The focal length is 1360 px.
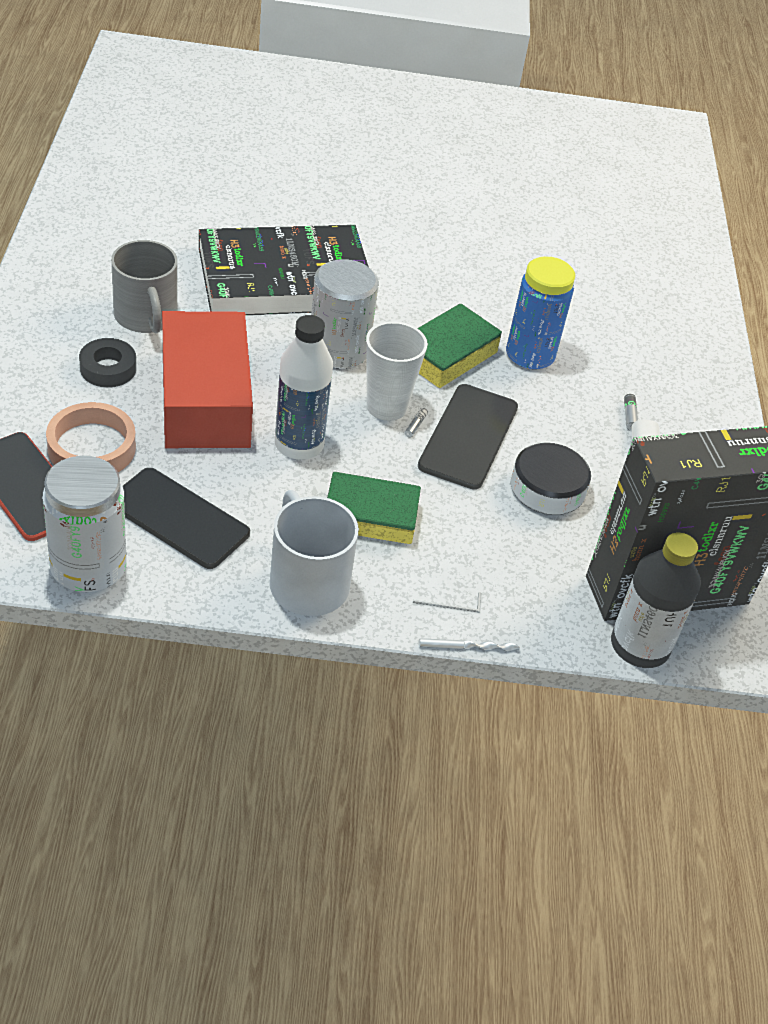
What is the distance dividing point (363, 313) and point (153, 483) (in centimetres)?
31.7

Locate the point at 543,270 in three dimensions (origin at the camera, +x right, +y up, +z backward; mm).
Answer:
(184, 279, -1567)

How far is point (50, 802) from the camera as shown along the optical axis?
6.730ft

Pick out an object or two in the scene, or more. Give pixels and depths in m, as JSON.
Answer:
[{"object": "bottle", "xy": [657, 603], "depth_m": 1.284}, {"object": "can", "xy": [550, 478], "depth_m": 1.473}]

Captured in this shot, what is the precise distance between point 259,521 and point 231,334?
0.24m

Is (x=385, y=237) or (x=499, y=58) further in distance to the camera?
(x=499, y=58)

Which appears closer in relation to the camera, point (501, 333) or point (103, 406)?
point (103, 406)

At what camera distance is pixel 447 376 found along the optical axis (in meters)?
1.60

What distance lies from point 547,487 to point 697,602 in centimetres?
20.0

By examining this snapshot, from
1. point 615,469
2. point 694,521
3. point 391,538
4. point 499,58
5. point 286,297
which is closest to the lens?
point 694,521

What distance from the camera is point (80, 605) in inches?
52.32

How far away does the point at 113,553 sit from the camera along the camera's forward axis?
131.2cm

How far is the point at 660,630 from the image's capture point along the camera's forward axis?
1.31 metres

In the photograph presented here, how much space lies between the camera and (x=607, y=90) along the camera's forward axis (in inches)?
145.15

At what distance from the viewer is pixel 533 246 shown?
1.82 meters

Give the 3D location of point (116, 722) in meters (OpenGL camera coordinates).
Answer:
(-0.426, -0.335, -2.160)

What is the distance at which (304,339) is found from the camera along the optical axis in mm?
1390

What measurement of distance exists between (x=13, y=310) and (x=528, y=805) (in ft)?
3.63
